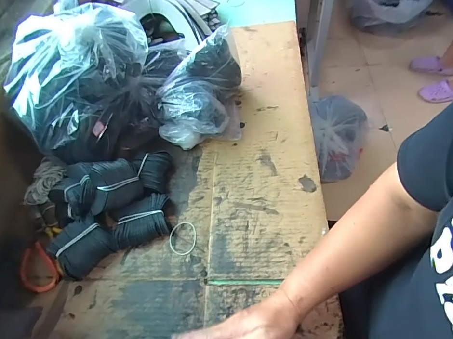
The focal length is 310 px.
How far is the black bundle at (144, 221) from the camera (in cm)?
52.6
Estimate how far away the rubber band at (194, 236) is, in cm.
51.9
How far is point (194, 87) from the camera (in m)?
0.551
